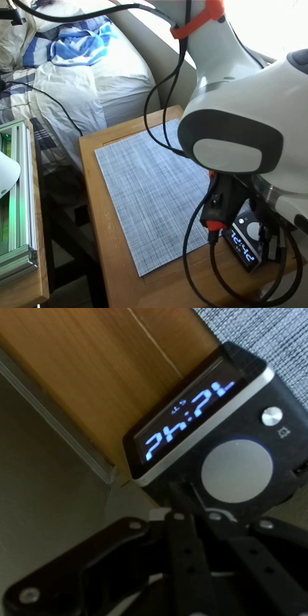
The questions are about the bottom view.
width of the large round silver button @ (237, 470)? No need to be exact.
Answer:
4cm
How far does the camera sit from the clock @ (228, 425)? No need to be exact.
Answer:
17cm
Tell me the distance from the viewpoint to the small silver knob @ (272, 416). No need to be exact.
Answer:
17cm
